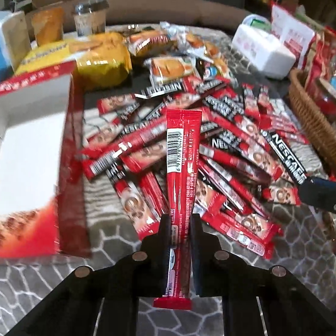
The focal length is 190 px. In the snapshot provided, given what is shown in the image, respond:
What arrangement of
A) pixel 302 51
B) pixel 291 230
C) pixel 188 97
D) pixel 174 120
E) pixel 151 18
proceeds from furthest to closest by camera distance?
pixel 151 18 → pixel 302 51 → pixel 188 97 → pixel 291 230 → pixel 174 120

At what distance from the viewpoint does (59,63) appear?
0.661 ft

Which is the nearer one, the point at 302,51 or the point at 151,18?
the point at 302,51

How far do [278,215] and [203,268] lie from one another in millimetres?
200

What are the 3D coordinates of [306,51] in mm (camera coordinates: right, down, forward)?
(351, -310, 309)

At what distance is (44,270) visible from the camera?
14.8 cm

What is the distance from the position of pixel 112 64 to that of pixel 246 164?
24.3cm

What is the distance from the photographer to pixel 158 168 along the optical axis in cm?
21.3

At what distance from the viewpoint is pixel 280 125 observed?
0.28m

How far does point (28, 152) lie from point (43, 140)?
2.9 centimetres

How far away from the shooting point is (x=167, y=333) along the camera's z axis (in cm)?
13.5

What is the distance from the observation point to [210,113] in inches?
9.91

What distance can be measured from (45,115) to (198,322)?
1.142 ft

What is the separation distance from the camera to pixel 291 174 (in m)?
0.13

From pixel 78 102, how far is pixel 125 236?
18.1 cm

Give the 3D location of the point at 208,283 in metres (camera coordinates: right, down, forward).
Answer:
(0.016, 0.047, 0.064)

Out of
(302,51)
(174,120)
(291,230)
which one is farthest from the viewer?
(302,51)

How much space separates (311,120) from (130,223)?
0.36 m

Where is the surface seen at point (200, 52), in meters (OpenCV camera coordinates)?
(0.058, -0.221, 0.303)

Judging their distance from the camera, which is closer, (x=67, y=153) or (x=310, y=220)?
(x=67, y=153)

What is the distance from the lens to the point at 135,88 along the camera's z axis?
0.979ft

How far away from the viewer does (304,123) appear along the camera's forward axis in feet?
0.98

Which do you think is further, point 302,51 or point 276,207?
point 302,51
